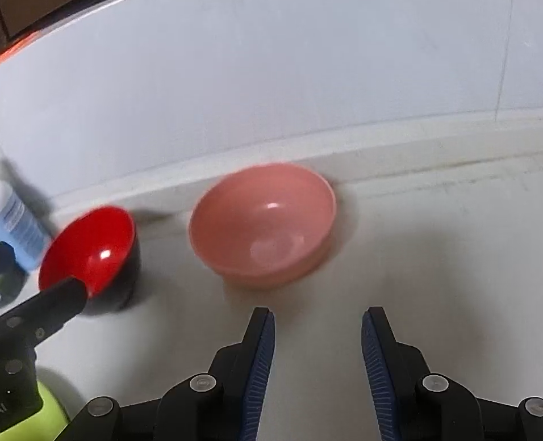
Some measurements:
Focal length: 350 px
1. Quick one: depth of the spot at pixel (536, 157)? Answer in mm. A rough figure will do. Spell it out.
Three hundred forty-five millimetres
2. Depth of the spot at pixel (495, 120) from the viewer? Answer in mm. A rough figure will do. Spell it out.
Three hundred thirty-two millimetres
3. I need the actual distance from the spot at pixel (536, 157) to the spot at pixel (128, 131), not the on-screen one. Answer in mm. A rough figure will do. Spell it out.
Four hundred eighty-three millimetres
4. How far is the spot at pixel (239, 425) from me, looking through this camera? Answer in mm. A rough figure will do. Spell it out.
Seventy-one millimetres
